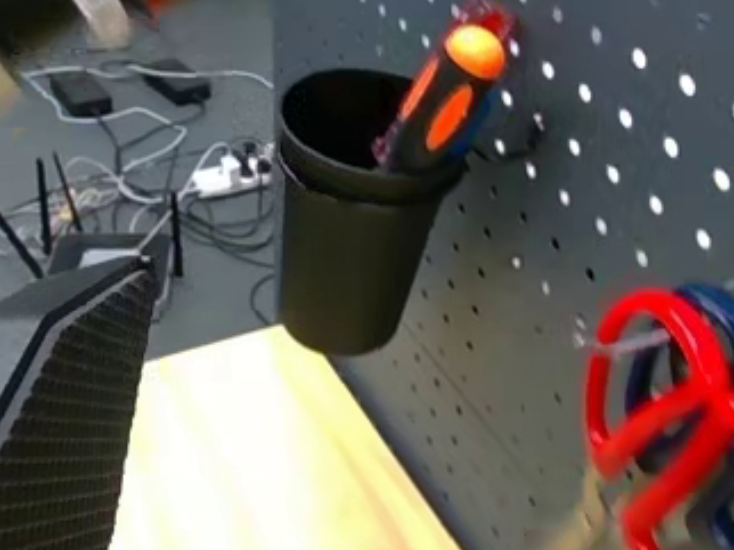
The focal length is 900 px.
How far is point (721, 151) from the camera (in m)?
0.28
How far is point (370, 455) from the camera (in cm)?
58.9
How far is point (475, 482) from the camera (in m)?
0.51
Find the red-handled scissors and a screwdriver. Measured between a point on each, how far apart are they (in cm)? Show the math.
Red-handled scissors: pixel (730, 416), depth ~ 23.1 cm
Screwdriver: pixel (441, 108), depth ~ 34.5 cm
Difference across the image ~ 11.2 cm
Depth difference = 34.5 - 23.1 = 11.4 cm
Straight-line distance = sqrt(difference across the image**2 + depth difference**2) = sqrt(11.2**2 + 11.4**2) = 16.0 cm
